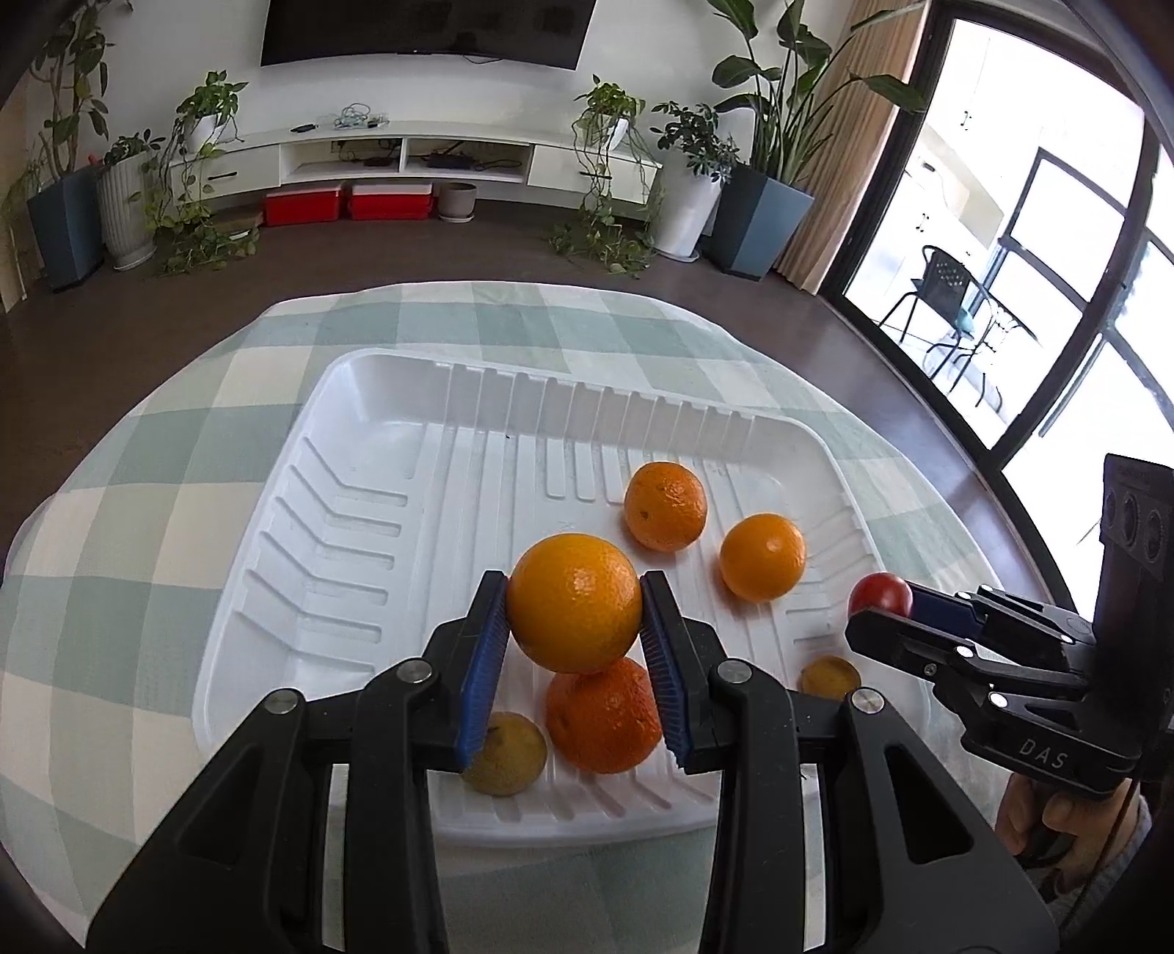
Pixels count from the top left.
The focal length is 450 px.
To drag the tomato at (882, 591) away from the orange at (572, 591), should I pull it leftward in the picture? No
After turning this image a quarter turn clockwise, is the orange at (572, 591) below or above the tomato at (882, 591)? Above
